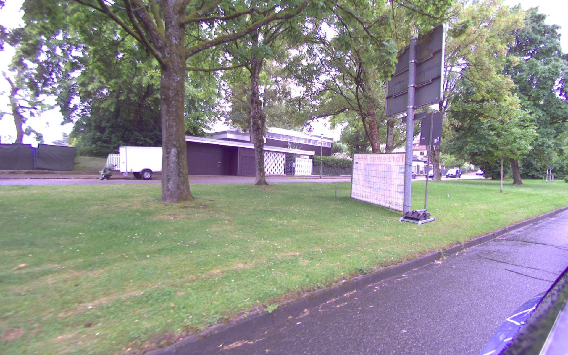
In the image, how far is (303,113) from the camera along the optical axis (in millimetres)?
17133

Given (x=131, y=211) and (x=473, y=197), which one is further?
(x=473, y=197)

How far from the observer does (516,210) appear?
35.2 ft

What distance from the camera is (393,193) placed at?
375 inches

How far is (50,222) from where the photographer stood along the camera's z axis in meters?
5.64

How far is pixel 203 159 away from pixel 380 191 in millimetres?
22068

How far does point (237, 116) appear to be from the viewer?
3482cm

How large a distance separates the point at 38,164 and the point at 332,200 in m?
19.9

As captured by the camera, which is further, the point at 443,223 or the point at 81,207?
the point at 443,223

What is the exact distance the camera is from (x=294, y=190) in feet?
43.0

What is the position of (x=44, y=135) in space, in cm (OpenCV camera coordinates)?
(-2796, -446, 3479)

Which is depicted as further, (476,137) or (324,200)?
(476,137)

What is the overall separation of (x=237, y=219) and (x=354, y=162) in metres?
6.62

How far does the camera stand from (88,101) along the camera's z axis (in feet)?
78.1

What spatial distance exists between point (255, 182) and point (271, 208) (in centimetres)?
649

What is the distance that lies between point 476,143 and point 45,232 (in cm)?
3208

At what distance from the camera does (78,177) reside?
18.1 meters

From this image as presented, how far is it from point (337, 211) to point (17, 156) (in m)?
20.9

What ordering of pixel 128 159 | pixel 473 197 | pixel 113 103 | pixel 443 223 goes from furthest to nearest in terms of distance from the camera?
1. pixel 113 103
2. pixel 128 159
3. pixel 473 197
4. pixel 443 223

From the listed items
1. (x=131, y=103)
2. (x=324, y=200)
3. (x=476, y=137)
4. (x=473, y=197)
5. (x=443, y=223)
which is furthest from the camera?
(x=476, y=137)

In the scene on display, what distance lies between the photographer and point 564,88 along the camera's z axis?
24.7 meters

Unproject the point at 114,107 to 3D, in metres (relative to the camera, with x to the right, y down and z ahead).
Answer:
(-12.19, -4.75, 21.66)

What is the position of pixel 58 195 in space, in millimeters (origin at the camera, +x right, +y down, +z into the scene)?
(-6490, 607, 8583)
